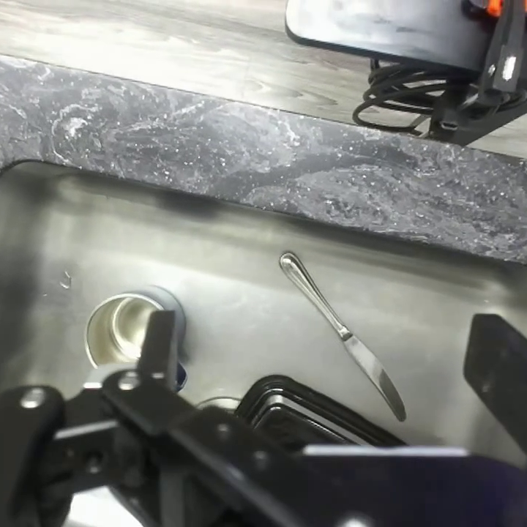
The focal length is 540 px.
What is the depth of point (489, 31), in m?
0.432
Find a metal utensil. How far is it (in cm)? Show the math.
Location: (293, 268)
Edges: (282, 254), (405, 412)
Size in pixels = √((405 − 282)² + (412 − 254)²) = 200 px
True size ≈ 22.5 cm
Distance from the camera = focal length × true size / size in pixels = 540 × 22.5 / 200 = 60.8 cm
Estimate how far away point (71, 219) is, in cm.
61.4
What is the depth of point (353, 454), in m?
0.094
